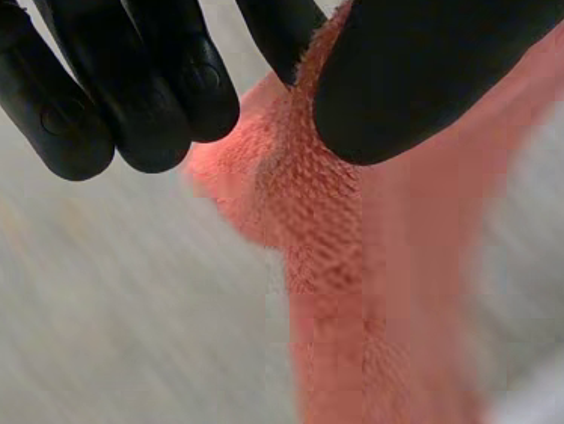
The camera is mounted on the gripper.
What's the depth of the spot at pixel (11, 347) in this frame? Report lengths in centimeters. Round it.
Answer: 55 cm.
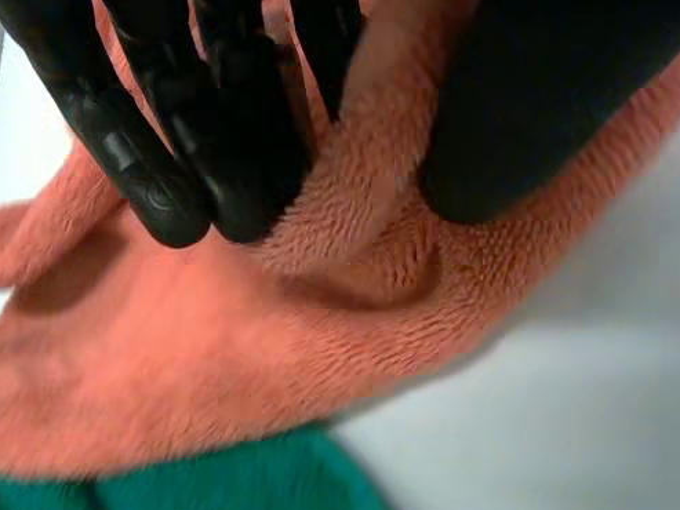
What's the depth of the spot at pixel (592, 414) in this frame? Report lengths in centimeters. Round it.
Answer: 12 cm.
